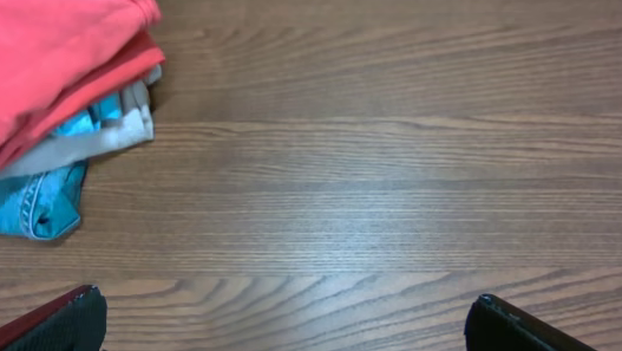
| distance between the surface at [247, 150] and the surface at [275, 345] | 18.7 cm |
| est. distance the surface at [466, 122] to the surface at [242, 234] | 26.4 cm |
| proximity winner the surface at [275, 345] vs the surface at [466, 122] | the surface at [275, 345] |
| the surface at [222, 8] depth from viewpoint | 45.2 cm |
